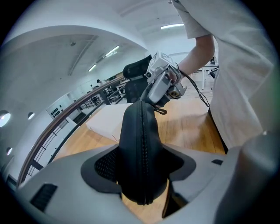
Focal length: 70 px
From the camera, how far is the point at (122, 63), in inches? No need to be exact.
153 inches
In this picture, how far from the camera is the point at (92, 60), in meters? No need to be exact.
3.18 meters
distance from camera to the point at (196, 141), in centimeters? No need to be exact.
17 centimeters
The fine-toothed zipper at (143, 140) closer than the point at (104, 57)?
yes
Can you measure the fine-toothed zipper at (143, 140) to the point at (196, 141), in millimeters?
217 millimeters
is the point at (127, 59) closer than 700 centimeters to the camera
yes
